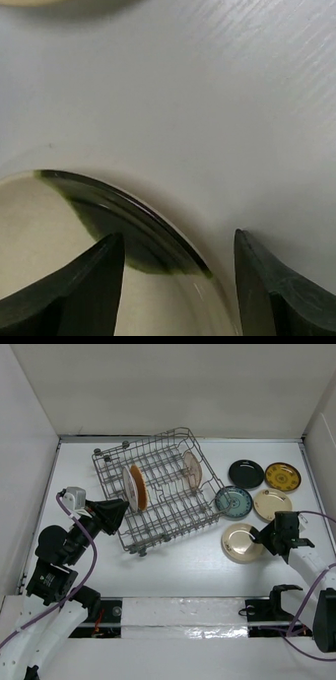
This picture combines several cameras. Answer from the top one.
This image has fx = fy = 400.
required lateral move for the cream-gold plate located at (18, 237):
left
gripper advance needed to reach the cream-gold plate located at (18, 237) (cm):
2
